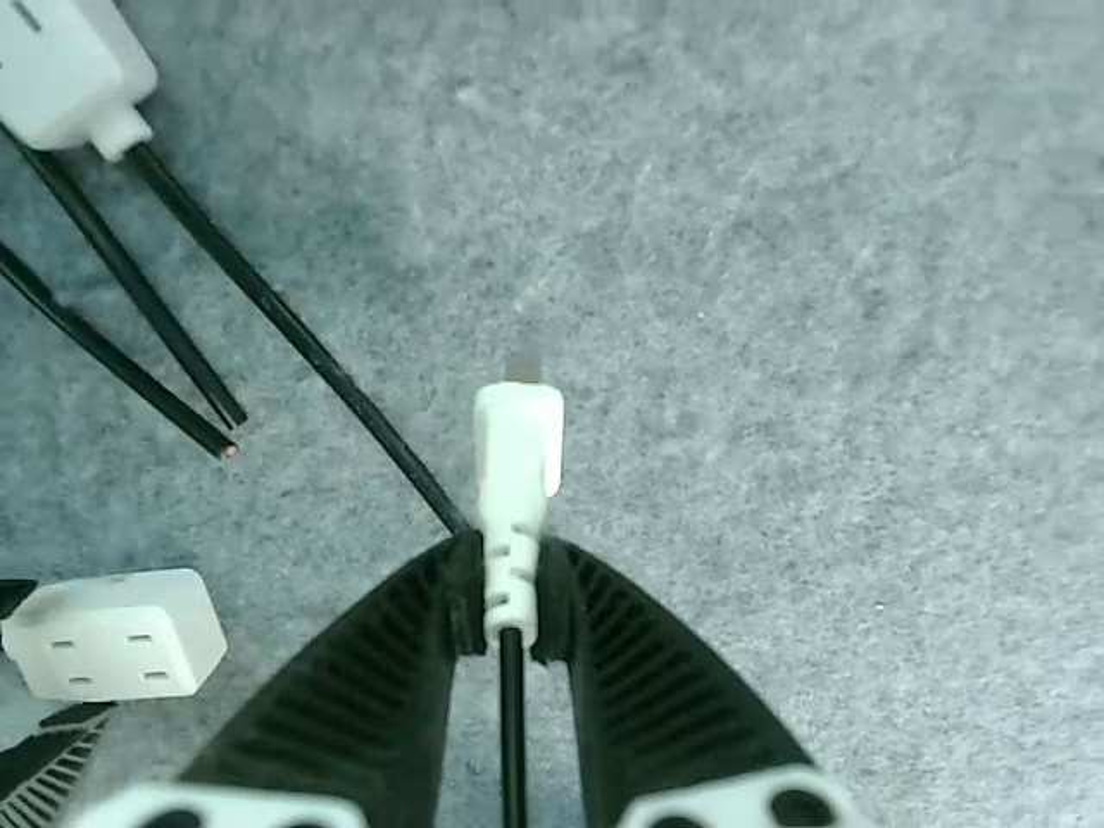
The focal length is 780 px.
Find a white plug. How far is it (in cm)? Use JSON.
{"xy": [121, 637], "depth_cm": 20.0}
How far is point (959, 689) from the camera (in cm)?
22.7
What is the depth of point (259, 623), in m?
0.220
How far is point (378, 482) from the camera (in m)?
0.204
